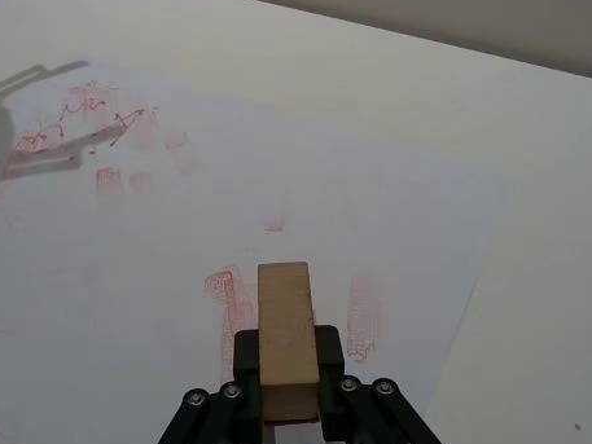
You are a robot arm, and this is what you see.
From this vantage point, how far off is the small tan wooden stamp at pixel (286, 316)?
around 6.5in
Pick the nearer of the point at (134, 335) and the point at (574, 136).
the point at (134, 335)
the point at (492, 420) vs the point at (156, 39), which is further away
the point at (156, 39)
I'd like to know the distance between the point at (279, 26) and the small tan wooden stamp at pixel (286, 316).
around 9.7in
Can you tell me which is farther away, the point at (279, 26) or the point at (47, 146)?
the point at (279, 26)
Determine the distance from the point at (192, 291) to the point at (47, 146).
around 5.2in
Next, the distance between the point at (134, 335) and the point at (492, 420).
around 5.5in
